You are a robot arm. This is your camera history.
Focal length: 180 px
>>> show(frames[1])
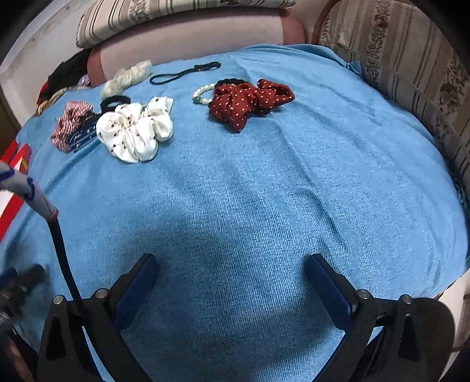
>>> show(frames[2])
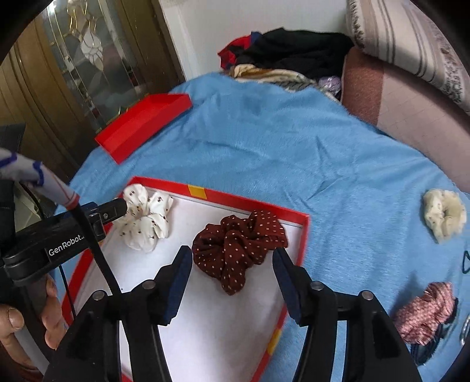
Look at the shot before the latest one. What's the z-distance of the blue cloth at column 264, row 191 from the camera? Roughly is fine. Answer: Close to 5 in.
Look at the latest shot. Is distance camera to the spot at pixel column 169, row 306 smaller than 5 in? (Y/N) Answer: Y
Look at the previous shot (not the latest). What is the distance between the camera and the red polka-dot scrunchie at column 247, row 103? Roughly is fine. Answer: The depth is 6 in.
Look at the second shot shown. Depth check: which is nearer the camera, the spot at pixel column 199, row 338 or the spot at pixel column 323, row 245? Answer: That's the spot at pixel column 199, row 338.
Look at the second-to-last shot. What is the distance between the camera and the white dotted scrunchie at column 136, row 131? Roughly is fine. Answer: About 6 in.
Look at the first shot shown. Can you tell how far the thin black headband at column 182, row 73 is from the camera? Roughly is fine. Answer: Its depth is about 11 in.
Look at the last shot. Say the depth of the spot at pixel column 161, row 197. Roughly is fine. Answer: Somewhere near 8 in.
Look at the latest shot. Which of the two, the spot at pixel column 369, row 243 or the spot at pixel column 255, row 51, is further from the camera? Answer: The more distant is the spot at pixel column 255, row 51.
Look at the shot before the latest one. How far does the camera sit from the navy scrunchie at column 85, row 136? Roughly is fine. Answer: The depth is 7 in.
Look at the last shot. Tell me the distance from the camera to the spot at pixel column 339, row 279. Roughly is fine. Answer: About 6 in from the camera.
